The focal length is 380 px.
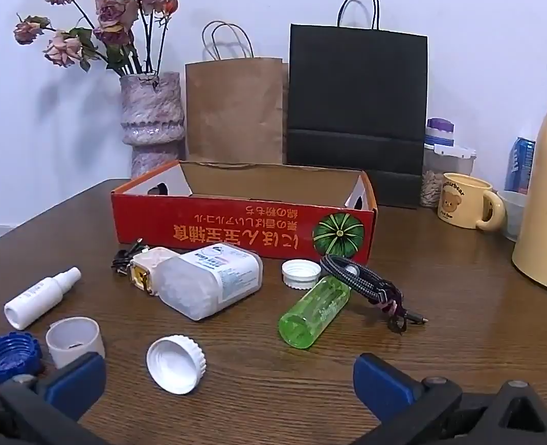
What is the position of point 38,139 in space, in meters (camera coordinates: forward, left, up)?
(0.888, 0.636, 0.249)

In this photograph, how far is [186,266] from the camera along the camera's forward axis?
0.334 m

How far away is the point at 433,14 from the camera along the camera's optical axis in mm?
674

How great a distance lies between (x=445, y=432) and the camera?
0.072 meters

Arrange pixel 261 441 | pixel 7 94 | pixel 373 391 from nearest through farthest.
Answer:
pixel 373 391 < pixel 261 441 < pixel 7 94

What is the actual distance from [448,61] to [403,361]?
681 mm

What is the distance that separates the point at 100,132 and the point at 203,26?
0.364m

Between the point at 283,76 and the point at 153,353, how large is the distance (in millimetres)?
632

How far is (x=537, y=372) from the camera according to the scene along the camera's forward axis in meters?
0.261

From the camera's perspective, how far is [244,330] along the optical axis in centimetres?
31.9

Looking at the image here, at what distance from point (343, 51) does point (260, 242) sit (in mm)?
409

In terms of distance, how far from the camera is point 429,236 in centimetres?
55.9

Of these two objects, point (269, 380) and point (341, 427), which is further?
point (269, 380)

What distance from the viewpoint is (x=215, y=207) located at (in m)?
0.445

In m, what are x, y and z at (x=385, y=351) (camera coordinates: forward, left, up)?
(0.296, -0.096, -0.105)

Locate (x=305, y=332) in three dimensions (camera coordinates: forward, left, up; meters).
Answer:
(0.289, -0.026, -0.085)

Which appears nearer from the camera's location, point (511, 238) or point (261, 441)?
point (261, 441)

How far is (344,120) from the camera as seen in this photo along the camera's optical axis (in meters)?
0.672

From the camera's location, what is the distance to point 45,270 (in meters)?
0.406

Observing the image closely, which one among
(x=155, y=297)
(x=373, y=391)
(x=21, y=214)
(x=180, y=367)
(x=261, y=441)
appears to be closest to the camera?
(x=373, y=391)

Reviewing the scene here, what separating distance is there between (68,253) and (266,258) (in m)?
0.264

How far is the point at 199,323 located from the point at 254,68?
1.835 ft

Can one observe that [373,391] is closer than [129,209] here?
Yes
